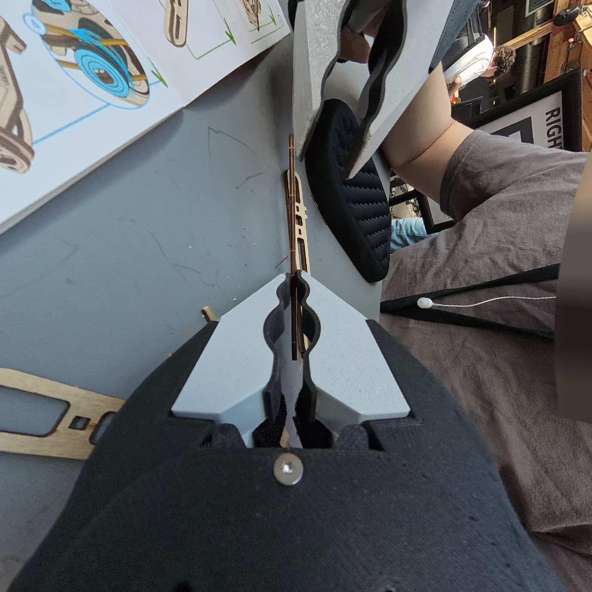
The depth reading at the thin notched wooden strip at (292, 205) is 0.146 m.
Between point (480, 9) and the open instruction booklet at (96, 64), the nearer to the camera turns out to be the open instruction booklet at (96, 64).
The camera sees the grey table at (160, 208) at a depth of 0.099 m.
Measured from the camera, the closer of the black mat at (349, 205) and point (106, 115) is point (106, 115).
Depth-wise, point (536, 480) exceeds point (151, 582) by 0.148 m.
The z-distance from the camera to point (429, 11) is 0.124 m.
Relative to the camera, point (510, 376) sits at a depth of 0.221 m.
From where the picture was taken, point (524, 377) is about 0.216 m away.
